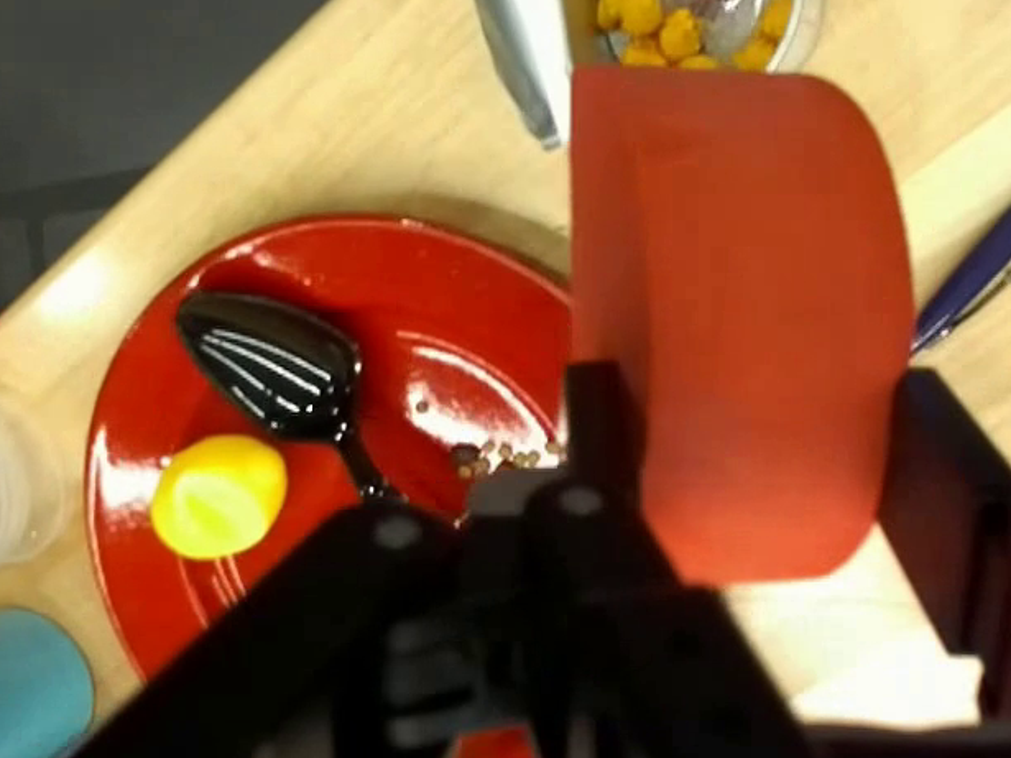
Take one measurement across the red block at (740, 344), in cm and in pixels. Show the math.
True span: about 7.2 cm
Endpoints: (738, 584), (744, 75)
Span in the image = sqrt((744 - 738)^2 + (584 - 75)^2) = 509 px
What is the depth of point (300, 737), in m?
0.092
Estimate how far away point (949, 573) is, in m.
0.142
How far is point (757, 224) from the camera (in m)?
0.155
